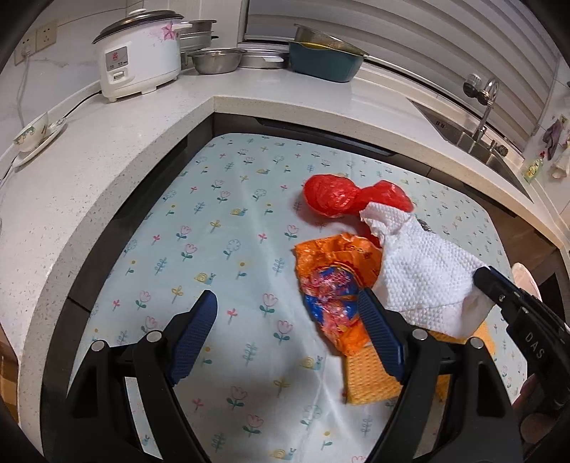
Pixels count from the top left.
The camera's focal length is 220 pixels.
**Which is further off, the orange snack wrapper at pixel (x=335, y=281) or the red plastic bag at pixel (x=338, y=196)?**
the red plastic bag

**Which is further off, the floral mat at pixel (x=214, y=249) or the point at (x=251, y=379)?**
the floral mat at pixel (x=214, y=249)

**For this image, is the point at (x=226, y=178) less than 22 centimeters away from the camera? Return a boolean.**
false

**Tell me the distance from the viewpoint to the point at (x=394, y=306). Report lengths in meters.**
0.145 meters

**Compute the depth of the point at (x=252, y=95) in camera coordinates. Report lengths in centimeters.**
37.8 centimeters

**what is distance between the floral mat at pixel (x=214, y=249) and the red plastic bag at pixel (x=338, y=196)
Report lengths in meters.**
0.152 meters

